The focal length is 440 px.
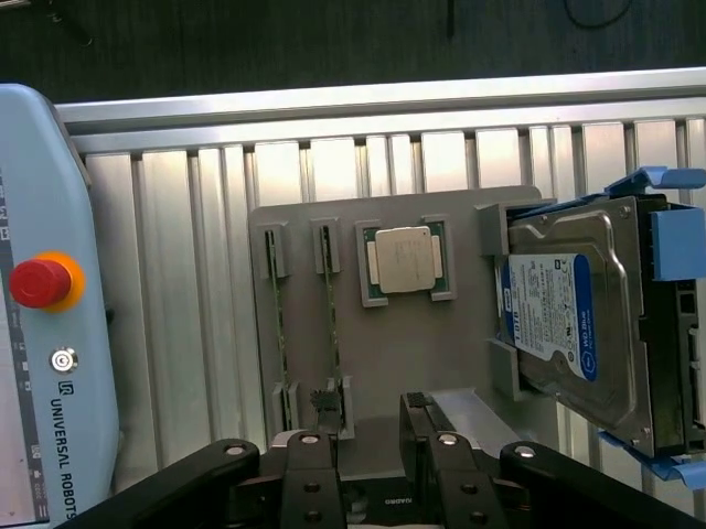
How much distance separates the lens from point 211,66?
115.5 centimetres

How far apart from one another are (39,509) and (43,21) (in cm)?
133.9

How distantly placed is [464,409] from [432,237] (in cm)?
11.4

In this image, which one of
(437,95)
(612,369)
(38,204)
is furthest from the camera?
(437,95)

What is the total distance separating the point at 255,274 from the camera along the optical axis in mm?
309

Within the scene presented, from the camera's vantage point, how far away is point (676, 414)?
16.3 cm

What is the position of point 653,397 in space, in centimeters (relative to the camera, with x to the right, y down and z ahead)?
(11.4, 4.8, 16.3)

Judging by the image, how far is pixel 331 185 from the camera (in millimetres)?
312

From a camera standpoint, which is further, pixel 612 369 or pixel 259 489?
pixel 612 369

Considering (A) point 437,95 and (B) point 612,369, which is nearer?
(B) point 612,369

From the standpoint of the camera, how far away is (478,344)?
31.0cm

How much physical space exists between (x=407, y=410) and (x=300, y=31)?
4.105 ft

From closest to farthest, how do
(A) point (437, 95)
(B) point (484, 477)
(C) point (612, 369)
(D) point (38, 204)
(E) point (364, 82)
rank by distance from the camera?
1. (B) point (484, 477)
2. (C) point (612, 369)
3. (D) point (38, 204)
4. (A) point (437, 95)
5. (E) point (364, 82)

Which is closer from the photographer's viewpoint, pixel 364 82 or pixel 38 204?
pixel 38 204

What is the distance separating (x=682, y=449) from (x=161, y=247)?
1.025 feet

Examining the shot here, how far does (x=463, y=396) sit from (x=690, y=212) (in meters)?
0.187

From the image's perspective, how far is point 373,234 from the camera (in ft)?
0.968

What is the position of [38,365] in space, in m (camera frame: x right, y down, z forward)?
(-0.199, 0.061, 0.272)

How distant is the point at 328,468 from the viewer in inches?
3.58

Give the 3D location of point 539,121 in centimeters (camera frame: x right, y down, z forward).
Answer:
(13.8, -10.9, 31.7)

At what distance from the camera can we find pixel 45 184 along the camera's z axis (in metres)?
0.267

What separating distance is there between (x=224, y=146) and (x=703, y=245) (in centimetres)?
28.1

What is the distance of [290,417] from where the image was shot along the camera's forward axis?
0.284 m
